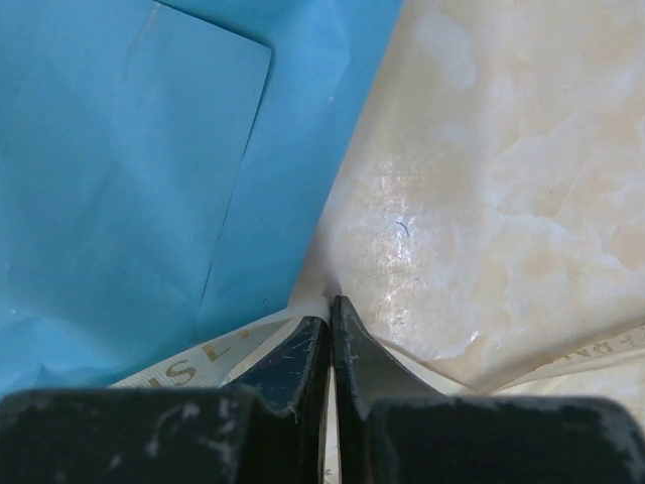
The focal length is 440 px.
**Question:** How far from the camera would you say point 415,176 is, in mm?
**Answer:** 142 mm

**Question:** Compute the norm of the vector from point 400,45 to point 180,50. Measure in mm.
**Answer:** 67 mm

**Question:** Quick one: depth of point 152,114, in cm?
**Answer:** 10.2 cm

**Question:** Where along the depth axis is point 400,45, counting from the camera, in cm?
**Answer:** 13.2 cm

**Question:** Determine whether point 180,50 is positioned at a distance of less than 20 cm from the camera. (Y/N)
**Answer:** Y

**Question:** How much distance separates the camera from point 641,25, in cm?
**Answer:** 13.5 cm

